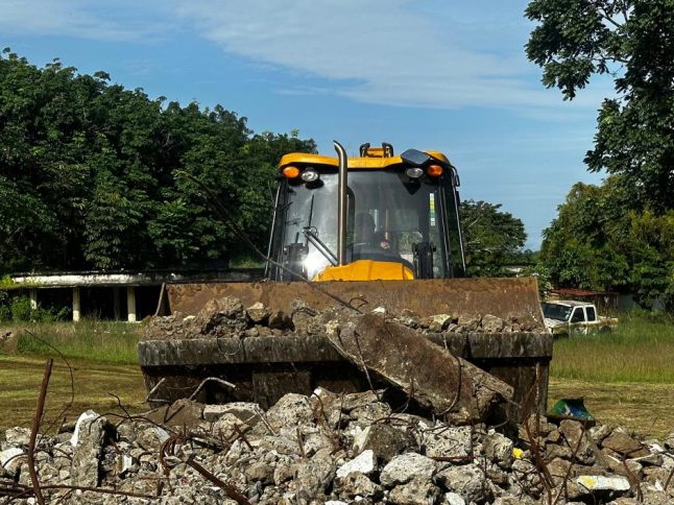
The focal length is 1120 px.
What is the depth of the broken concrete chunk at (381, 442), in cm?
567.6
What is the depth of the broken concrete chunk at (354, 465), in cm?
545.7
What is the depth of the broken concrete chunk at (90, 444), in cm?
554.7
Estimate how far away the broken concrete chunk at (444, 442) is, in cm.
593.0
